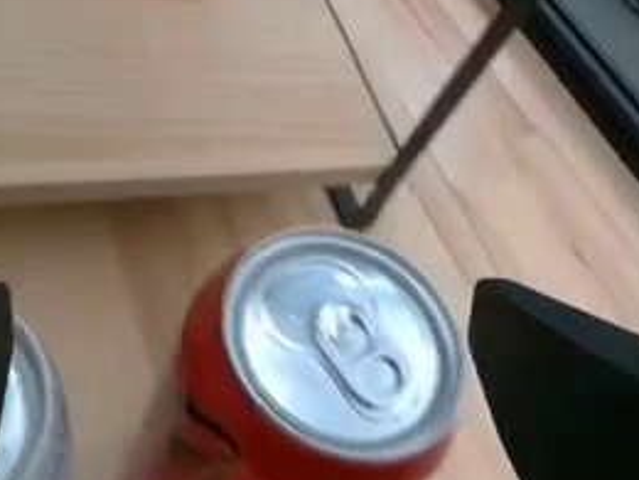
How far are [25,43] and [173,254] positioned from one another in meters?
0.101

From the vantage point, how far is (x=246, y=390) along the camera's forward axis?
159mm

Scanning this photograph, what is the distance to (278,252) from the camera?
0.180 meters

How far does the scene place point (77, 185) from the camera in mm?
266

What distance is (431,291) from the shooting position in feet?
0.612

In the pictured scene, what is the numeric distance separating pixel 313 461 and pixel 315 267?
4.2 centimetres

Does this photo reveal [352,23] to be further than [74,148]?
Yes

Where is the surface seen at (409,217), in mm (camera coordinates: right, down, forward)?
(37, -10, 366)

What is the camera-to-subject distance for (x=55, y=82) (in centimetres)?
28.4

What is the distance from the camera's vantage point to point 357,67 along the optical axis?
344mm

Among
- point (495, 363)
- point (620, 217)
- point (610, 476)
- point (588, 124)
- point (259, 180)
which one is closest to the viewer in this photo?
point (610, 476)

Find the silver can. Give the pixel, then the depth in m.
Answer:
[30, 459], 0.139 m

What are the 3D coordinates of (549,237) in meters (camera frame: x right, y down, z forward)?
(0.102, -0.002, 0.390)

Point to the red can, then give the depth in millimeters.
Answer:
(318, 390), 164 millimeters

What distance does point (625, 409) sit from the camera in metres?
0.084

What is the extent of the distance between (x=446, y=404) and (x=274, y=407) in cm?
3.7

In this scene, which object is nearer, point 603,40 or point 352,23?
point 352,23

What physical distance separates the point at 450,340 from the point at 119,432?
5.25 inches

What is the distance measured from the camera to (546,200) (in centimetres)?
40.3
